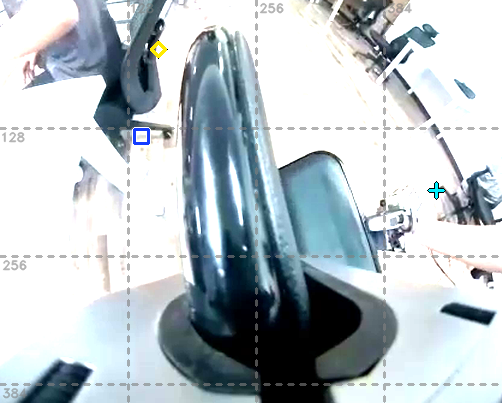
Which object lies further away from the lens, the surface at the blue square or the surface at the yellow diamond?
surface at the yellow diamond
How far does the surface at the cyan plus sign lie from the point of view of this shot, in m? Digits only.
1.44
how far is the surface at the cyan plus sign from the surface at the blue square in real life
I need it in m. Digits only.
2.80
